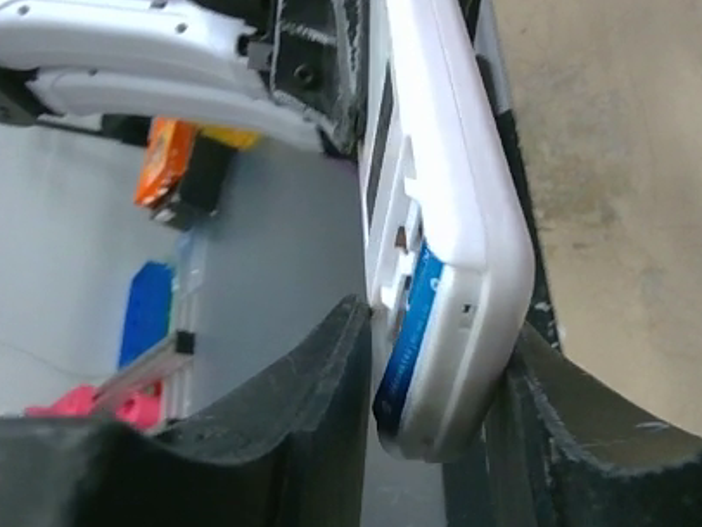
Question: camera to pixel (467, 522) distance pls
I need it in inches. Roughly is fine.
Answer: 17 inches

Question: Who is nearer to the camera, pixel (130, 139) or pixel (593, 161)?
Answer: pixel (593, 161)

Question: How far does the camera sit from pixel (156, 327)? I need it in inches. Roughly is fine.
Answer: 92 inches

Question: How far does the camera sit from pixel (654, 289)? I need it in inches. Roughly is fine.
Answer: 15 inches

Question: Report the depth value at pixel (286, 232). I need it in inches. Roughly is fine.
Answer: 29 inches

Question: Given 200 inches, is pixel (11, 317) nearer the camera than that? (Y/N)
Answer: Y

